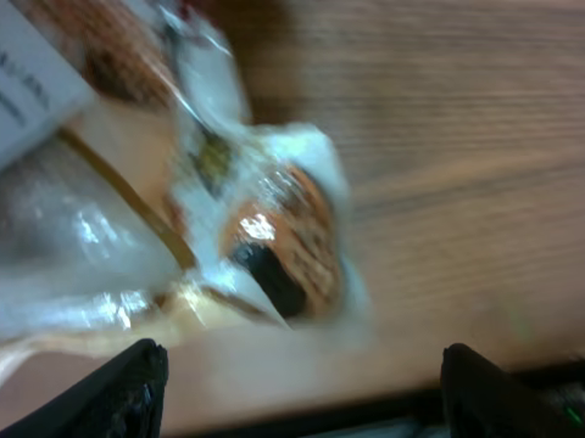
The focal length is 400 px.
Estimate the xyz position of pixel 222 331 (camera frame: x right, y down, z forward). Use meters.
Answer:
(-0.028, 0.046, 0.163)

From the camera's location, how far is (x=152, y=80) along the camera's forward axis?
0.08 m

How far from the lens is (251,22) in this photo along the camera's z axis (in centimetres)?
7.9

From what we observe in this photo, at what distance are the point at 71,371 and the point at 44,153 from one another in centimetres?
11.2

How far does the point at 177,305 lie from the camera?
0.472ft

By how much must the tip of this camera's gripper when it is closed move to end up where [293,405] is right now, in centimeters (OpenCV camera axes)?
(-0.4, 8.0, 14.6)

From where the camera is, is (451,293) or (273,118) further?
(451,293)

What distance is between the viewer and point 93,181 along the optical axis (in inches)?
3.90

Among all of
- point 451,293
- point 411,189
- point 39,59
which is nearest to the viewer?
point 39,59

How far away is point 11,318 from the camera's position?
132mm

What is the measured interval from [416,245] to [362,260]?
0.067ft

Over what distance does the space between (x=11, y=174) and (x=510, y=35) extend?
4.73 inches

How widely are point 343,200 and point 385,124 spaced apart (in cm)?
2.7

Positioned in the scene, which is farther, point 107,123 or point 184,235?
point 184,235

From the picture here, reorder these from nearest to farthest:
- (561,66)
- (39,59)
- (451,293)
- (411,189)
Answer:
(39,59)
(561,66)
(411,189)
(451,293)

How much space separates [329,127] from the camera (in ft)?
0.33

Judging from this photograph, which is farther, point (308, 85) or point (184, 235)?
point (184, 235)

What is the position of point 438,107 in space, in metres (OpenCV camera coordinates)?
(0.038, -0.029, 0.100)

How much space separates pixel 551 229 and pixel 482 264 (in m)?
0.03

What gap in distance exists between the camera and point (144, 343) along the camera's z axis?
8.9 cm

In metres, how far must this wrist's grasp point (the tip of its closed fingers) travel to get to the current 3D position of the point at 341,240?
0.05

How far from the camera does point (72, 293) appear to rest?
12.8 cm

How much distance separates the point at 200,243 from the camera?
0.12m

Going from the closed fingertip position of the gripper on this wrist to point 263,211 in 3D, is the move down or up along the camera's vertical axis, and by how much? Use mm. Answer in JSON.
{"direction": "up", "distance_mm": 37}

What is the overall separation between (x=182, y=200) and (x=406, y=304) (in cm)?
11.3

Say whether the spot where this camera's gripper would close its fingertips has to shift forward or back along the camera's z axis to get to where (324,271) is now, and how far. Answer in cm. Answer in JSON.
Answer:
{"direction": "forward", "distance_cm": 4.9}

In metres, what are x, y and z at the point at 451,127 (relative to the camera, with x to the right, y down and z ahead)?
(0.044, -0.025, 0.106)
